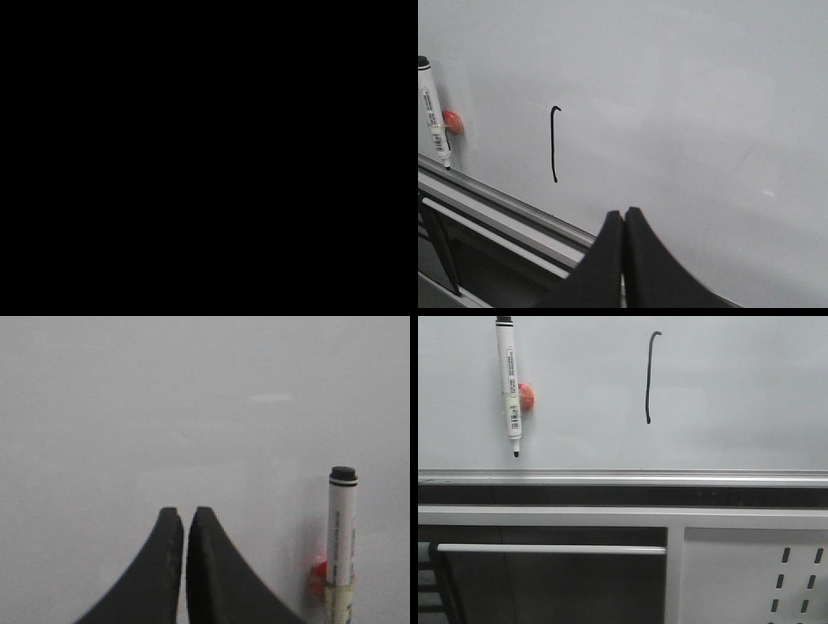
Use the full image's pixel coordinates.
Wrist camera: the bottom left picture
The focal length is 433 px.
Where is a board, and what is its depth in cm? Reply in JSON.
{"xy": [125, 353], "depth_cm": 21.8}
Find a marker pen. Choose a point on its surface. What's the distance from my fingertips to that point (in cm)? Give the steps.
Where the fingertips would meet: pixel (185, 538), depth: about 11.6 cm
Marker pen: pixel (342, 547), depth: about 25.2 cm
Ahead = object depth - fingertip depth = 25.2 - 11.6 = 13.6 cm
Right of the fingertips: about 9.0 cm
Down from the fingertips: about 4.3 cm
Total distance = sqrt(ahead^2 + right^2 + down^2) = sqrt(13.6^2 + 9.0^2 + 4.3^2) = 16.9 cm
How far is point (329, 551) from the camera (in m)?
0.255
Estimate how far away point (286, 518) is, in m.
0.251
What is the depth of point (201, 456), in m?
0.238
